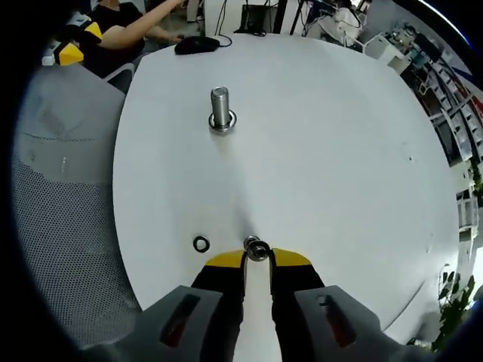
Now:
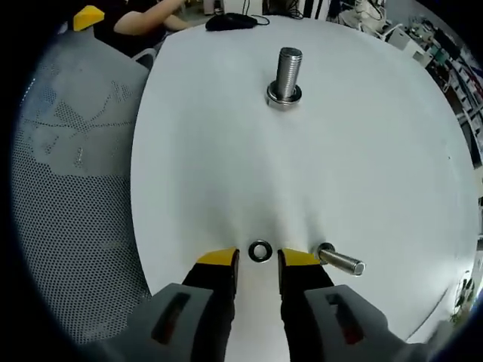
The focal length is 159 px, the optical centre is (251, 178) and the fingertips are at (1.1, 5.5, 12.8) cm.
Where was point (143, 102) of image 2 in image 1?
[121, 124]
